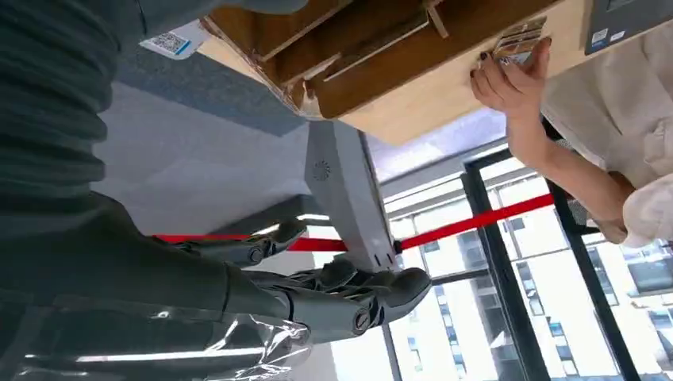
distance camera the spot at pixel x=232, y=28 Close to 0.7 feet.
distance camera the spot at pixel x=126, y=66 Close to 4.6 feet.
distance camera the spot at pixel x=409, y=65 Close to 0.7 feet.
distance camera the spot at pixel x=453, y=282 Close to 12.1 feet.
distance camera the spot at pixel x=170, y=71 Close to 4.9 feet.
distance camera the spot at pixel x=355, y=248 Close to 4.4 feet.
